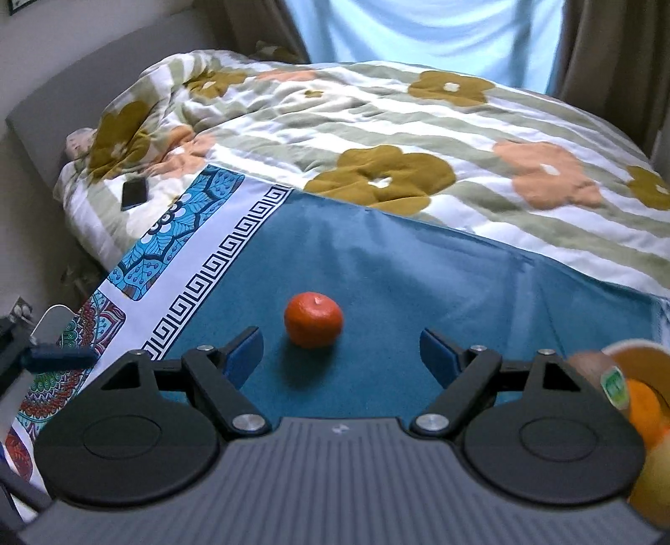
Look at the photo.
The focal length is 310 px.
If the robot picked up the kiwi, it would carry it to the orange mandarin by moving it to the left in the frame.
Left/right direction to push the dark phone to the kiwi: right.
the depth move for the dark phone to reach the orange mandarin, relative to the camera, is closer
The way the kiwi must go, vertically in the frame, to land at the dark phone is up.
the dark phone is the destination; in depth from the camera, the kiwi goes farther
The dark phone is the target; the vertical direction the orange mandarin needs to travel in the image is up.
